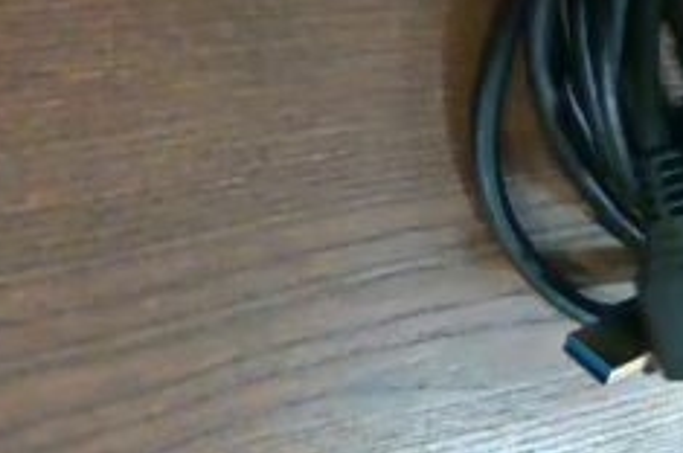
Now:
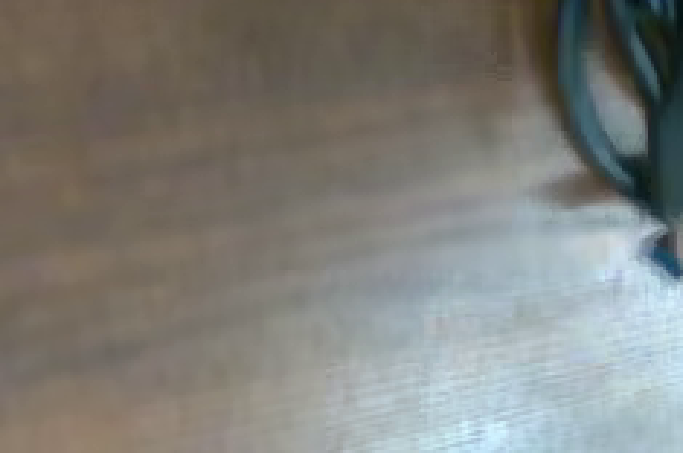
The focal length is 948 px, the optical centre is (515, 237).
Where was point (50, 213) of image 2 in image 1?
[54, 337]
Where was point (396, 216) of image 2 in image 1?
[382, 321]
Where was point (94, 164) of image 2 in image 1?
[94, 289]
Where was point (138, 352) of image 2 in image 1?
out of view
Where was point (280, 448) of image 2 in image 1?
out of view
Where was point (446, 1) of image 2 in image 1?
[421, 119]
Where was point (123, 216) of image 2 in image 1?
[122, 336]
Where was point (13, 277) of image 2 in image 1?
[19, 398]
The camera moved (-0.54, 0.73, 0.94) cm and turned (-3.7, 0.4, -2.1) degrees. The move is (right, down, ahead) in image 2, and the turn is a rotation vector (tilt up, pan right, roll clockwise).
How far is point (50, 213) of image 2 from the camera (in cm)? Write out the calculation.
In image 1: (54, 337)
Lens distortion: small
With the camera's turn undone = (54, 337) rotated by (3.7, -0.4, 2.1) degrees = (45, 259)
Shift in y = 259 - 213 = 46 px
Pixels from centre = 259 - 237 = 22 px
Depth = (focal length · move down - pixels from centre · move ahead) / shift = (948 · 0.73 - 22 · 0.94) / 46 = (692.04 - 20.68) / 46 = 671.36 / 46 = 14.6 cm
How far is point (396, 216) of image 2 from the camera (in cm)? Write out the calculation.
In image 1: (382, 321)
Lens distortion: small
With the camera's turn undone = (382, 321) rotated by (3.7, -0.4, 2.1) degrees = (374, 255)
Shift in y = 255 - 216 = 39 px
Pixels from centre = 255 - 237 = 18 px
Depth = (focal length · move down - pixels from centre · move ahead) / shift = (948 · 0.73 - 18 · 0.94) / 39 = (692.04 - 16.92) / 39 = 675.12 / 39 = 17.3 cm
